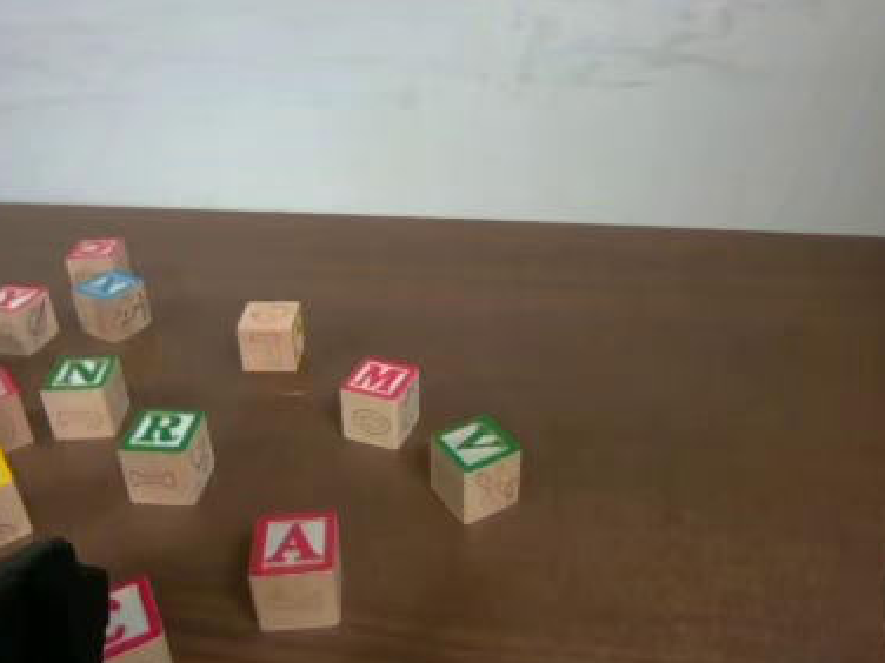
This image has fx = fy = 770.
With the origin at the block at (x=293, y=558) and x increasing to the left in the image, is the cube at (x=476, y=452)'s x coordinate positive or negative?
negative
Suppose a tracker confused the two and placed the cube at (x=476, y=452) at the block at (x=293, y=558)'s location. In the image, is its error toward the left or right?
left
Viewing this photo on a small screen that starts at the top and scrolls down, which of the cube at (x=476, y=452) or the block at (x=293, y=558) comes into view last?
the block
